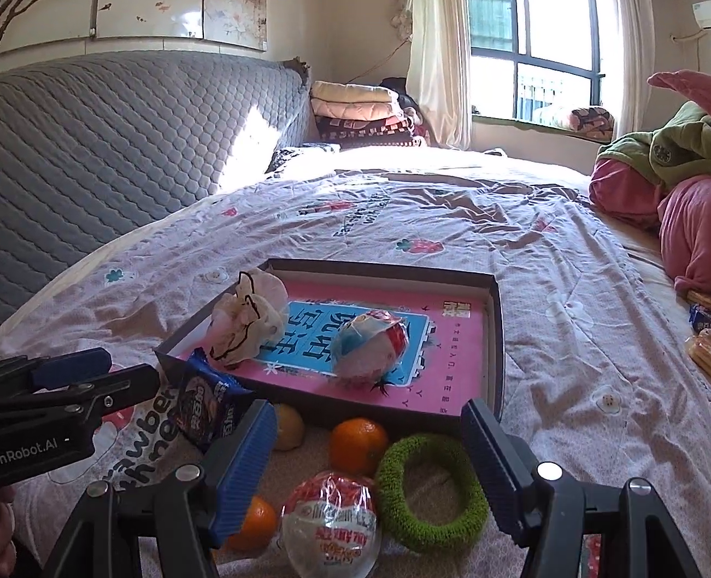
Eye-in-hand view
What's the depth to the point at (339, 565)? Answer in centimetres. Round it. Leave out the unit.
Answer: 12
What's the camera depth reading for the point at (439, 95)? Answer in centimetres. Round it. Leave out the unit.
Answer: 227
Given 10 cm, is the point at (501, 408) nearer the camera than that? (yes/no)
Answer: no
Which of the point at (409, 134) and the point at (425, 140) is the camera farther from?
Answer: point at (425, 140)
